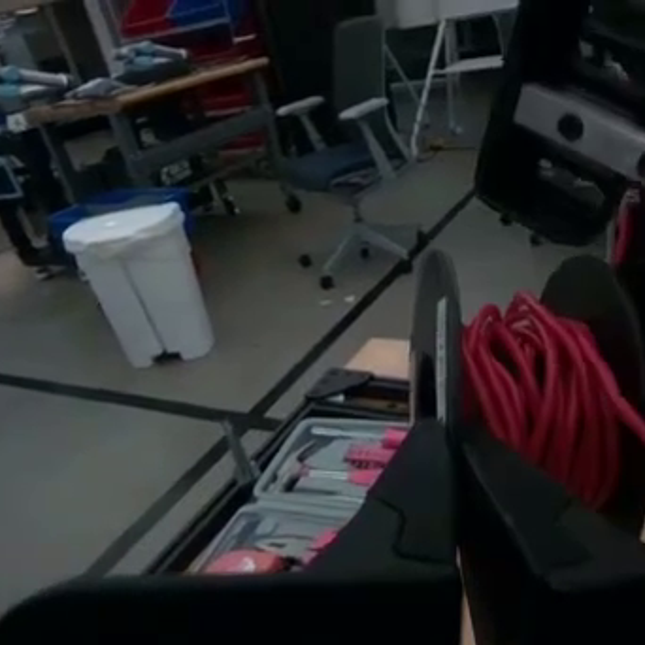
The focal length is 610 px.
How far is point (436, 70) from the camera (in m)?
5.031
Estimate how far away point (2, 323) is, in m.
3.357
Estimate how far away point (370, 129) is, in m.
2.754
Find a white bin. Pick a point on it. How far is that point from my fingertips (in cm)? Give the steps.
Where the fingertips would meet: at (460, 451), depth ~ 11.0 cm
White bin: at (129, 246), depth ~ 230.6 cm
Forward = object depth - fingertip depth = 230.6 - 11.0 = 219.6 cm
Right of the fingertips ~ -105.1 cm
Down from the fingertips ~ -39.3 cm
Distance = sqrt(forward**2 + right**2 + down**2) = sqrt(219.6**2 + (-105.1)**2 + (-39.3)**2) = 246.6 cm
